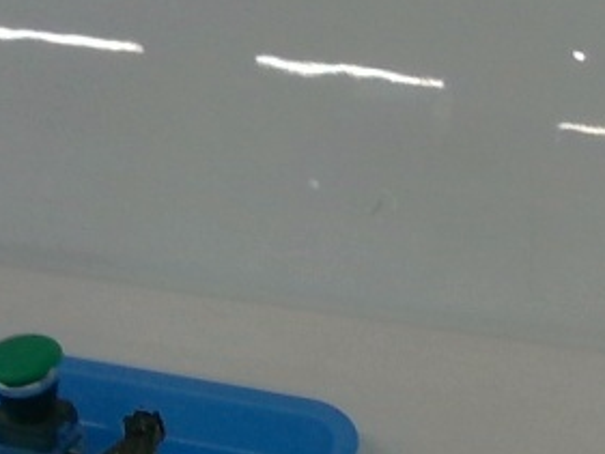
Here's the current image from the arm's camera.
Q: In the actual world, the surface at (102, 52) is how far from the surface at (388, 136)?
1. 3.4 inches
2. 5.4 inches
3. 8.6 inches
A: 3
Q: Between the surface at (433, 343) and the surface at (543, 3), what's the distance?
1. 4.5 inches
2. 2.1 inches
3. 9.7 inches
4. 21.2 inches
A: 3
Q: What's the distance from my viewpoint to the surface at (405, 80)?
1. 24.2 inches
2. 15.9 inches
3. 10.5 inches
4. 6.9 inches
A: 1
